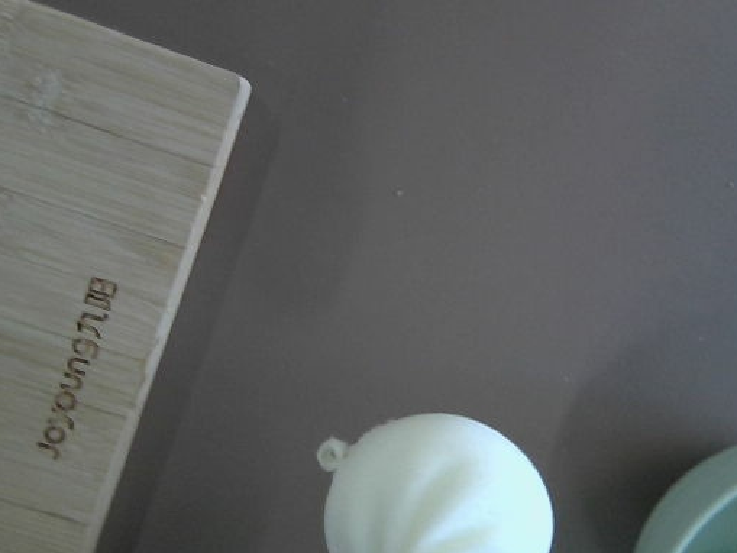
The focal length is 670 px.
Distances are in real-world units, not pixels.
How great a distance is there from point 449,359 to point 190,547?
0.426 ft

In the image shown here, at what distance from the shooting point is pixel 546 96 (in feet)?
0.839

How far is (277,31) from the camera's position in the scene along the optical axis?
24.9cm

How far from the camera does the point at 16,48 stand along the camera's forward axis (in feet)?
0.758

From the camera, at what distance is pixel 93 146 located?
236 mm

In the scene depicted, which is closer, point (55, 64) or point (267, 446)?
point (55, 64)

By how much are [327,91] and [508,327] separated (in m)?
0.116

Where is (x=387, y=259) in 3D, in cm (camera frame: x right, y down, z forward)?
(0.7, -0.6, 26.3)

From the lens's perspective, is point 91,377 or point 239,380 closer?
point 91,377

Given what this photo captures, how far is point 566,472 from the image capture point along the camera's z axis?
27.7 centimetres

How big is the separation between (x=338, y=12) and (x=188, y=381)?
0.499 feet

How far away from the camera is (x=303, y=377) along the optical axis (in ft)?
0.880

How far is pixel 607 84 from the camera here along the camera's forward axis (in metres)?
0.256

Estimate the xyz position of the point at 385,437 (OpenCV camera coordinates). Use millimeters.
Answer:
(4, 36, 151)

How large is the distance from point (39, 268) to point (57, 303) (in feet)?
0.044

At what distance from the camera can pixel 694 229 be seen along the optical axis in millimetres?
265

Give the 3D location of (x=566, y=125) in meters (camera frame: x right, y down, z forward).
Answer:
(0.077, -0.058, 0.258)

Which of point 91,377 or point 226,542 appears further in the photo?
point 226,542

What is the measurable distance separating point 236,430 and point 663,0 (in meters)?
0.235

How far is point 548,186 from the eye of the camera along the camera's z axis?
261 millimetres

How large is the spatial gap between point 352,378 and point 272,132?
0.330 ft
